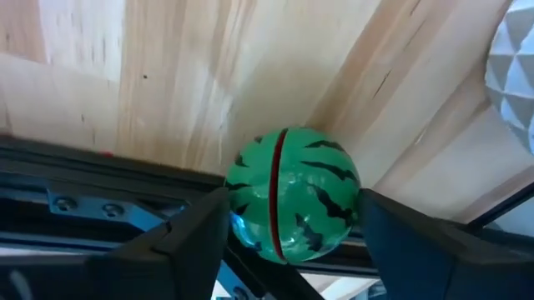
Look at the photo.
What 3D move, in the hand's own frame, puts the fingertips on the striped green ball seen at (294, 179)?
0.1 centimeters to the left, 1.0 centimeters up, 0.2 centimeters back
